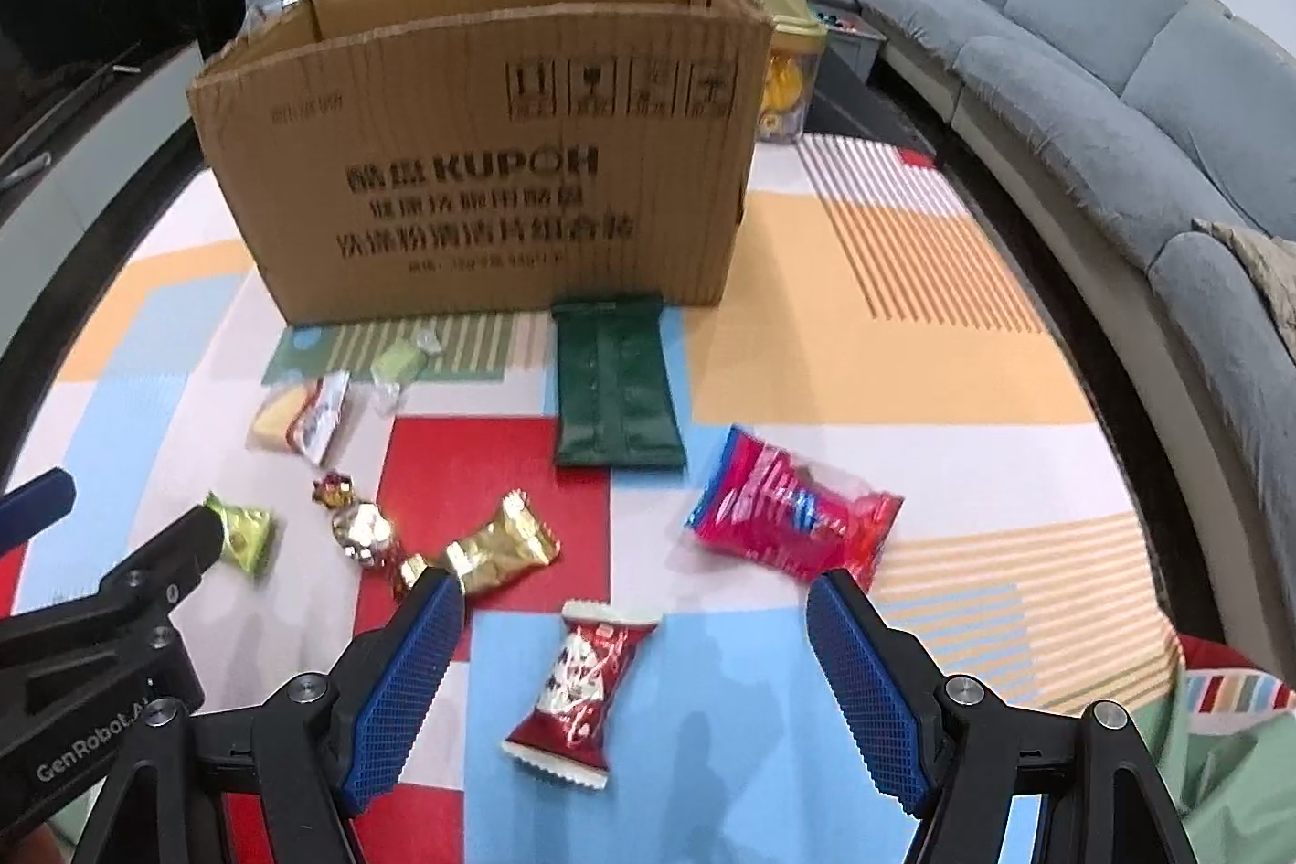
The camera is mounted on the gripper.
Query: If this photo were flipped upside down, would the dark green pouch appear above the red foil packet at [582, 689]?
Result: no
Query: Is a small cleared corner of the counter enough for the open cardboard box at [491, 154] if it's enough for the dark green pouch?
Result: no
